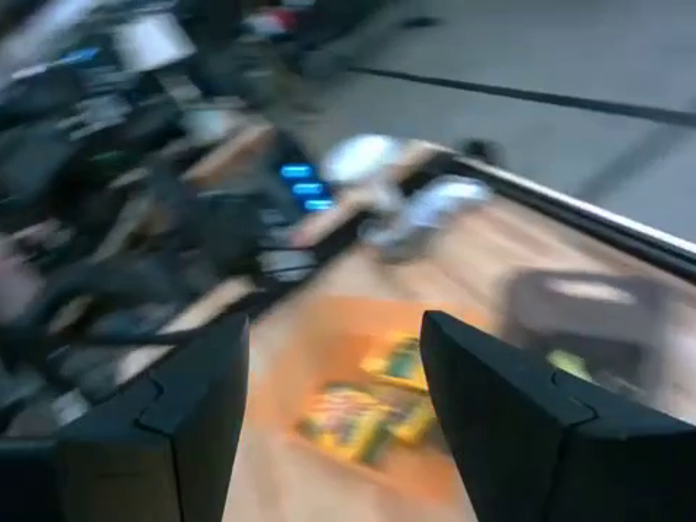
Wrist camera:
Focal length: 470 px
the spot at column 556, row 123 depth from viewpoint (m) ... 2.2
lens-to-spot at column 453, row 379 distance (m) ... 0.1
depth to the spot at column 516, row 71 (m) ... 2.8
camera-to-spot at column 690, row 110 distance (m) ... 1.8
